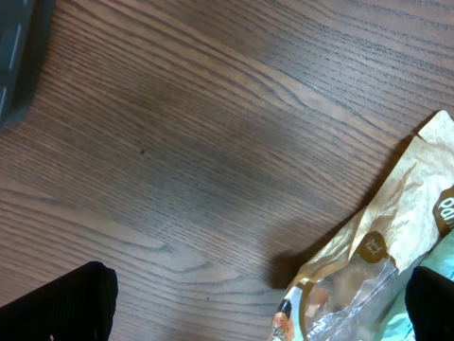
<question>Distance between end-effector fingertips and the packet @ 441,188? Tell me briefly.</question>
<answer>Distance from the claw tips to the packet @ 441,188 is estimated at 183 millimeters.</answer>
